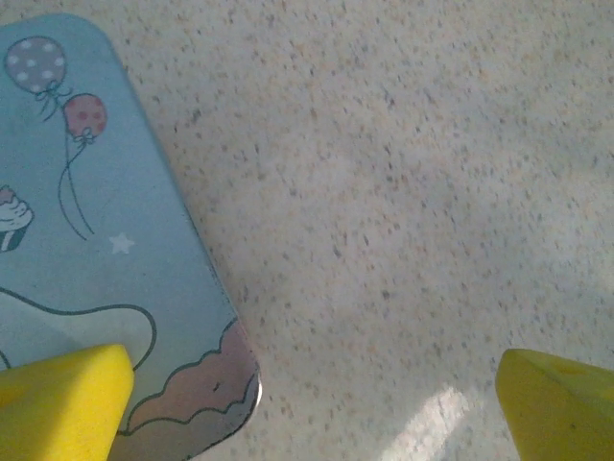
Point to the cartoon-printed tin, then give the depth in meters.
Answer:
[95, 240], 0.096 meters

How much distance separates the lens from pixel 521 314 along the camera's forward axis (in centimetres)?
19.4

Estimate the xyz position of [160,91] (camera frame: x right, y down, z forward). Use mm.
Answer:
(-72, -68, 184)

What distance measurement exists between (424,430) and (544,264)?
0.355 ft

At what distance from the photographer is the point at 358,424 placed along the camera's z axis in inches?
6.80

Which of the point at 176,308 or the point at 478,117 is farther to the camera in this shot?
the point at 478,117

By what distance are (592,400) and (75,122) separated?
0.132m

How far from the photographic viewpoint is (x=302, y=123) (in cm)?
19.2

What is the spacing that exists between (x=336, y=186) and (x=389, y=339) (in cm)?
8.0

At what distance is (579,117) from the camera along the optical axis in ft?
0.718

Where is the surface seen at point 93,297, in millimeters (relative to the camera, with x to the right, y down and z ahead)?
(-54, 17, 93)

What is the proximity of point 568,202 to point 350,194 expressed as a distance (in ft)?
0.416

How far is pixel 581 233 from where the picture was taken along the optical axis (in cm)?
20.7

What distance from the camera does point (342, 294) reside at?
0.181 m

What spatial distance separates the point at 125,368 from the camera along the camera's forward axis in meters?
0.092

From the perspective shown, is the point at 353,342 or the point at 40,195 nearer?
the point at 40,195

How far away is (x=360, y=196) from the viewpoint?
191 millimetres

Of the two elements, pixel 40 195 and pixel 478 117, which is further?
pixel 478 117

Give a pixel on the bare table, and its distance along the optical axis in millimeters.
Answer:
(433, 192), 197 millimeters
